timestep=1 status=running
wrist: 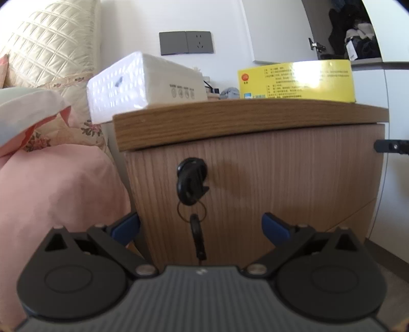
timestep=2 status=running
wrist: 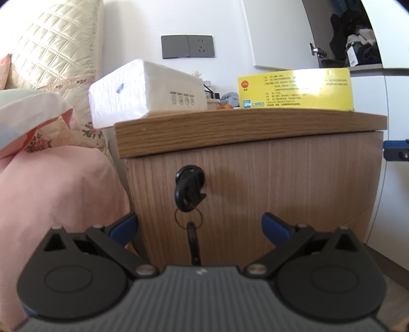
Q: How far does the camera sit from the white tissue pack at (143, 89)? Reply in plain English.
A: About 150 millimetres.
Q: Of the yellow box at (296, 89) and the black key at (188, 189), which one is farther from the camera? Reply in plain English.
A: That would be the yellow box.
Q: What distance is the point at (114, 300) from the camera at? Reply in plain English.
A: It's 41 millimetres away.
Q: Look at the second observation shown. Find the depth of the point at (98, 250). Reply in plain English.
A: It's about 74 millimetres away.
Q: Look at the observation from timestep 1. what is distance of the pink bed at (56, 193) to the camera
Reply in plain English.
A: I'd estimate 143 millimetres.
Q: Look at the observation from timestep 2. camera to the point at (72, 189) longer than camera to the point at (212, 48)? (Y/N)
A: N
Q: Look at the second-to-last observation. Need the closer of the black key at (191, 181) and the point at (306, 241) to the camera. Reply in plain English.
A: The nearer one is the point at (306, 241).
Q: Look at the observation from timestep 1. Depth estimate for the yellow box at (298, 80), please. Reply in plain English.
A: That's 197 millimetres.
